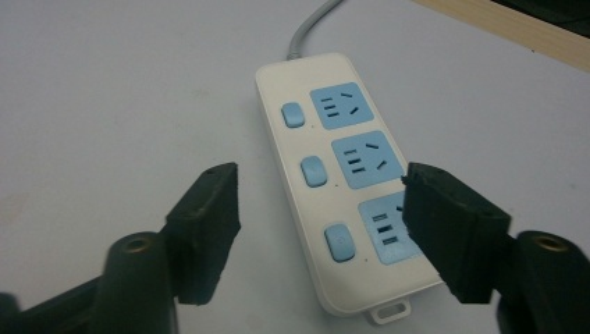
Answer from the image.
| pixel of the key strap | not in view |
